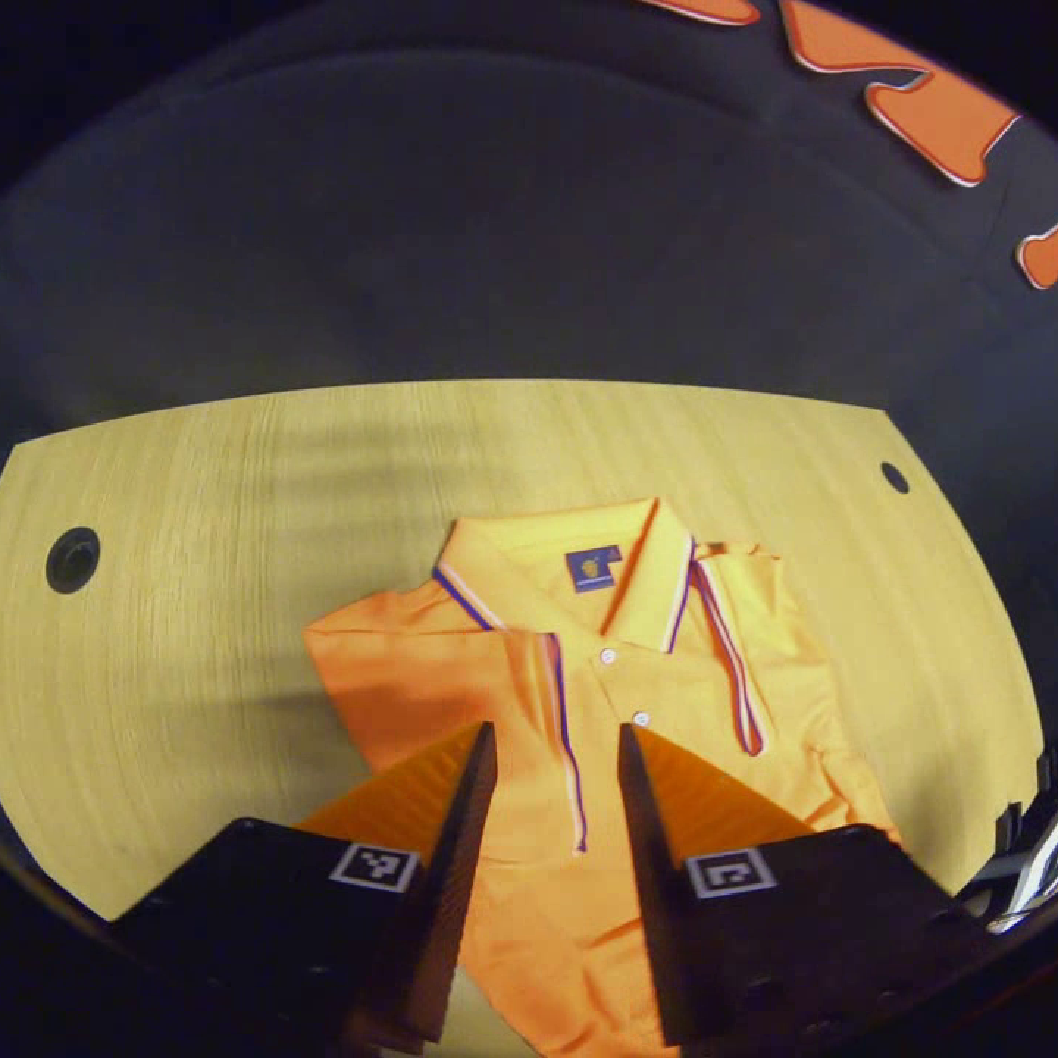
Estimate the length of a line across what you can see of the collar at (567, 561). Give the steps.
Real span ≈ 16.6 cm
Edges: (447, 544), (687, 578)
Apparent span = √((687 - 447)² + (578 - 544)²) = 242 px
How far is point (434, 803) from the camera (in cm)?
9.5
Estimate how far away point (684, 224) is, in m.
0.249
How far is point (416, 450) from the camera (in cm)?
33.7
